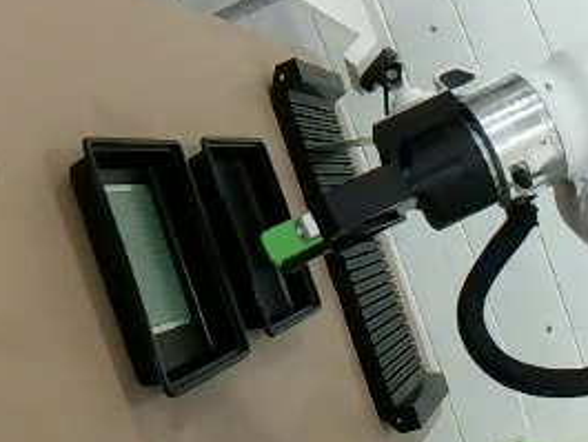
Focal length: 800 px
Find the depth of the surface at <451, 114>. In centimeters, please.
=> 55.2
Find the depth of the surface at <373, 367>. In centimeters, please.
=> 94.9
Find the depth of the surface at <178, 227>. In centimeters, please.
=> 66.6
